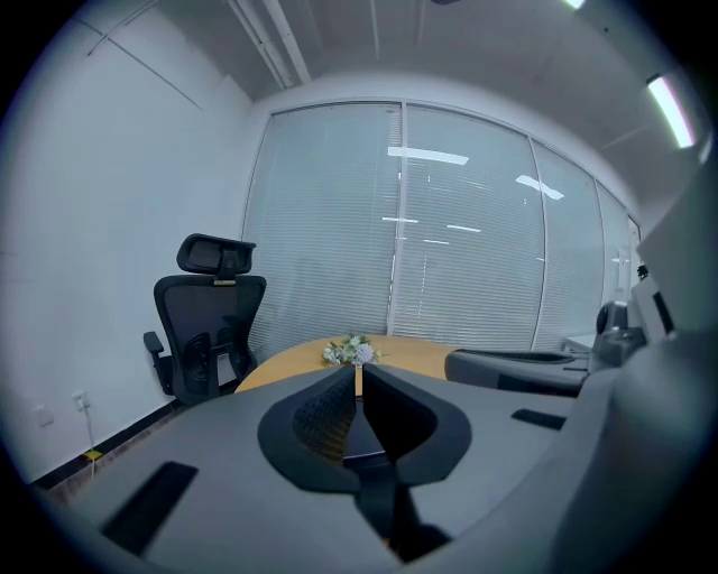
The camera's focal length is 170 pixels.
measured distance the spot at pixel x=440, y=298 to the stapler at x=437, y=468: Can't see any stapler
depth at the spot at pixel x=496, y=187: 801 mm
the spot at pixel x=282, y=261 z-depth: 979 mm
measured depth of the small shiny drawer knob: Not in the image
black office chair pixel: x=210, y=320
